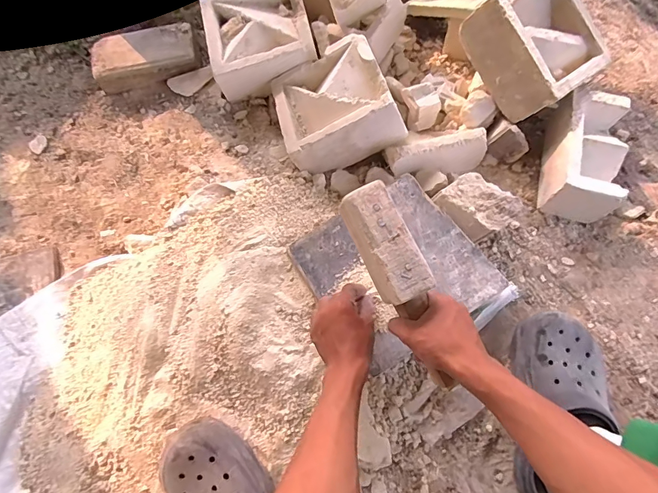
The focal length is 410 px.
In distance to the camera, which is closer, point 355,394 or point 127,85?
point 355,394

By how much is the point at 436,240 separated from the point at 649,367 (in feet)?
1.213

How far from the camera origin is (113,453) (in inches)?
22.17

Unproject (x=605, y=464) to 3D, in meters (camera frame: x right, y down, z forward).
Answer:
(0.209, 0.165, 0.307)

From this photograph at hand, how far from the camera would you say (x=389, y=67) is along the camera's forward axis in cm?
85.9

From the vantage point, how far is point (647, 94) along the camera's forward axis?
78.0cm

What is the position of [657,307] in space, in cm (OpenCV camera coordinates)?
(52.8, 9.8, 65.1)

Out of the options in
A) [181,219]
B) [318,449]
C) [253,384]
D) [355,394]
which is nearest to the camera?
[318,449]

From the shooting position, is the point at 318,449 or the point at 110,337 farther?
the point at 110,337

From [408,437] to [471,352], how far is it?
246 mm

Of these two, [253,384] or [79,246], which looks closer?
[253,384]

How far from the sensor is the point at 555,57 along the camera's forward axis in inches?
26.60

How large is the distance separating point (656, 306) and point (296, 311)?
57.7cm

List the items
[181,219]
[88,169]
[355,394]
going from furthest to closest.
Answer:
[88,169]
[181,219]
[355,394]

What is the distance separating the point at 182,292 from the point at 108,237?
22.9 cm

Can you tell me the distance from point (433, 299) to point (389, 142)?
1.135ft

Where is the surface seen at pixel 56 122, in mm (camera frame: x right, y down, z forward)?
(-563, -256, 837)

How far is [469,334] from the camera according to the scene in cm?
43.9

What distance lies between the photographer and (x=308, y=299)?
62.6cm

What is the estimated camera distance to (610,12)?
0.864 m

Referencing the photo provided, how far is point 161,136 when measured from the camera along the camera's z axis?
81.2cm

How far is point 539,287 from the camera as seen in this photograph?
67.9 centimetres

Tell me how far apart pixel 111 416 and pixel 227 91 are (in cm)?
59.5
